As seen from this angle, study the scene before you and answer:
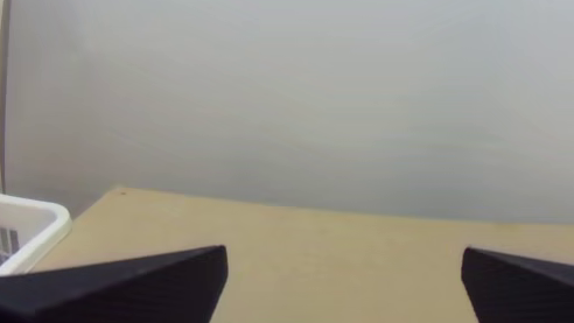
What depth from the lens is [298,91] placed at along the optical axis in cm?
64.5

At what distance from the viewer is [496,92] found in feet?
2.066

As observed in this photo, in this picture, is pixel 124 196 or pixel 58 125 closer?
pixel 124 196

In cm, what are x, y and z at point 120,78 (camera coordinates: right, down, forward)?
(-29.5, -14.2, 65.6)

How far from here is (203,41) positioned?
0.634 m

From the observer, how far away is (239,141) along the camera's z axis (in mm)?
668

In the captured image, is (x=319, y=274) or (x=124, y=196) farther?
(x=124, y=196)

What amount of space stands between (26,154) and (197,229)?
0.501m

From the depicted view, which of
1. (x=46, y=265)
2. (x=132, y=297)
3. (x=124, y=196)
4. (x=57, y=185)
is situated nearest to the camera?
(x=132, y=297)

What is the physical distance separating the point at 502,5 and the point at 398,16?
195 mm

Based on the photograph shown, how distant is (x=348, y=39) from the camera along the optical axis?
621 millimetres

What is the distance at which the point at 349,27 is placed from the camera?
616 millimetres

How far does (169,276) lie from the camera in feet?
0.259

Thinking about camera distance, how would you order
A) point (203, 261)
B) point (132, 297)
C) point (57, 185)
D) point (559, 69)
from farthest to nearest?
1. point (57, 185)
2. point (559, 69)
3. point (203, 261)
4. point (132, 297)

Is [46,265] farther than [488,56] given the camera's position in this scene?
No

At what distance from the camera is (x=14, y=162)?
27.98 inches

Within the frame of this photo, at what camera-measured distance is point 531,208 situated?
679 millimetres

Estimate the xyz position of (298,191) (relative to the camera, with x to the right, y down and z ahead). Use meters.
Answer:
(0.018, 0.051, 0.683)

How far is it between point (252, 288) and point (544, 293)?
32.2 centimetres

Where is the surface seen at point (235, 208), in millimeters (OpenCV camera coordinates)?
(-72, 63, 546)

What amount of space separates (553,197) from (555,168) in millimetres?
62

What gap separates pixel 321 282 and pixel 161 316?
12.67 inches

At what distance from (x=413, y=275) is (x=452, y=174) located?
32.5cm
